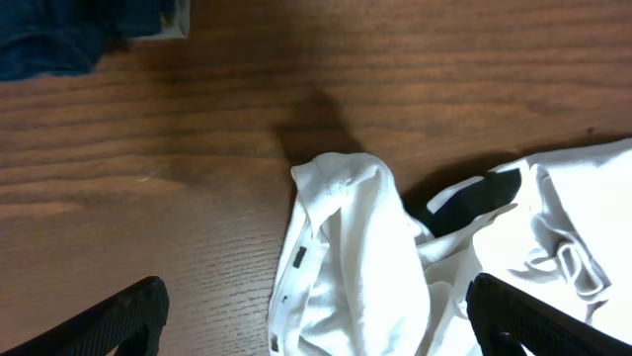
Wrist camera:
1. For the cloth near (529,223), what's the left/right correction for the gripper, in meters?
0.143 meters to the right.
2. how far in front of the tool tip is the cloth near (529,223), along the approach
[meters]
0.108 meters.
